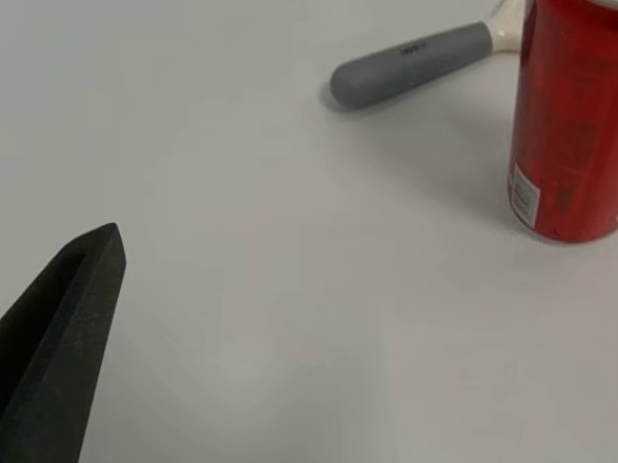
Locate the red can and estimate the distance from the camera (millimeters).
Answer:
(615, 66), 196 millimeters

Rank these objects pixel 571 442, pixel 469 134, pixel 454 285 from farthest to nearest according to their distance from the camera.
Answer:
pixel 469 134 → pixel 454 285 → pixel 571 442

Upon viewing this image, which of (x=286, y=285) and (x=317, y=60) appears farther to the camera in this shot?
(x=317, y=60)

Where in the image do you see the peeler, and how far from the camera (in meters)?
(413, 62), 0.340 meters

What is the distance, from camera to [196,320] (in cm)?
31.7

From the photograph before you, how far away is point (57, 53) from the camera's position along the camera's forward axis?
1.403 feet

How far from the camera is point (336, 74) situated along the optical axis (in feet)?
1.13

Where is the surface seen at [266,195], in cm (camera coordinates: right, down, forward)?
(-2.1, -1.8, 34.4)

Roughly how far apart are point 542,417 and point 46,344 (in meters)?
0.22

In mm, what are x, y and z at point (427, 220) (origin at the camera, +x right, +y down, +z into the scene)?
(56, -5, 319)

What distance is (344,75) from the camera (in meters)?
0.34

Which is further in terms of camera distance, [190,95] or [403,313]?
[190,95]

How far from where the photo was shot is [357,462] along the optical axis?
0.27 meters

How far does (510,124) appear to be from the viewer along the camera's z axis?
336 mm

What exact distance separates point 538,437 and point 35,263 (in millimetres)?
256

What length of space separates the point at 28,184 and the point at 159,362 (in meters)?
0.14

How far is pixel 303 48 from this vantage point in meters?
0.39

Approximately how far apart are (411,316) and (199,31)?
0.22 m

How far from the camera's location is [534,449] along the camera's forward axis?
25.8cm
